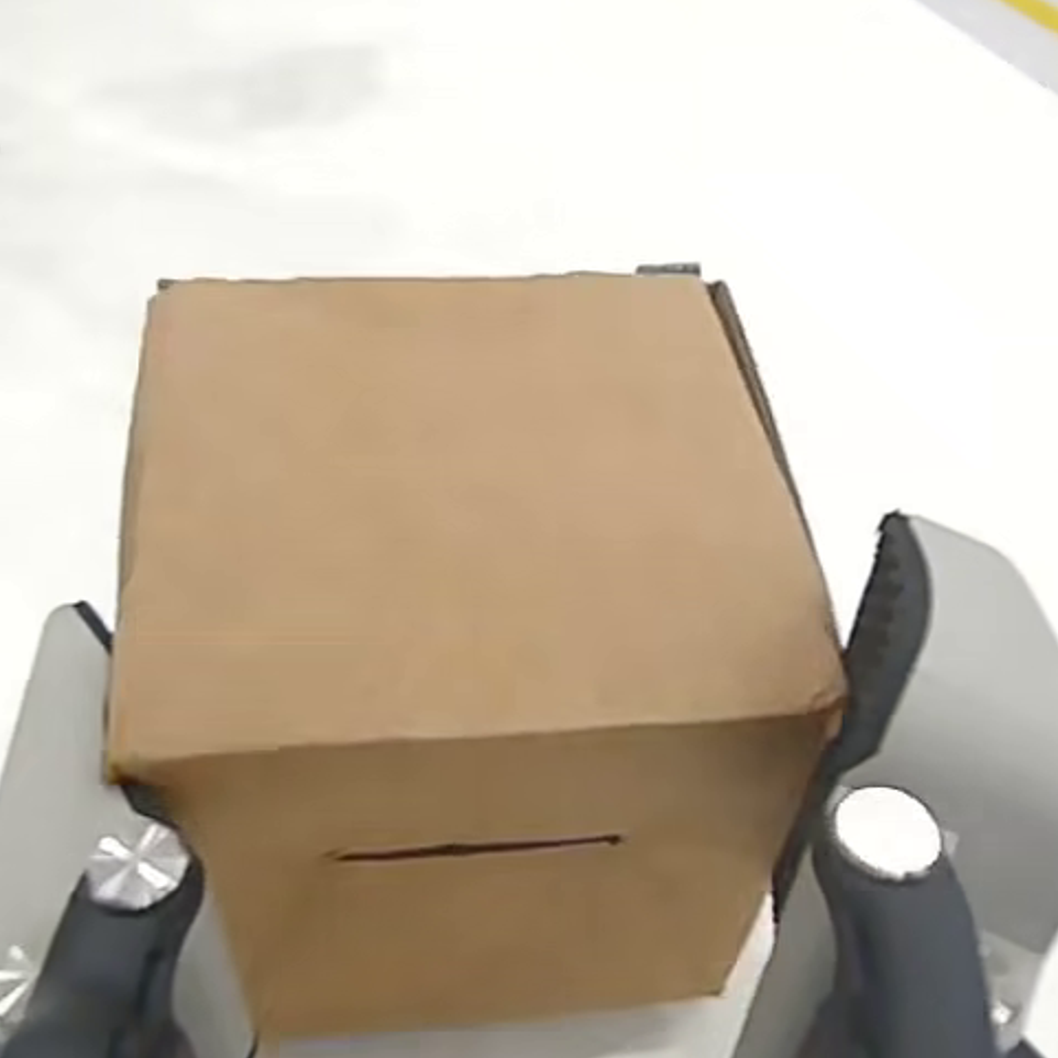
What's the overall length of the carton at (x=463, y=579)?
=> 10.4 cm
width of the carton at (x=463, y=579)?
=> 7.3 cm
How far away from the viewer does the carton at (x=463, y=579) sit?
=> 11.3 cm
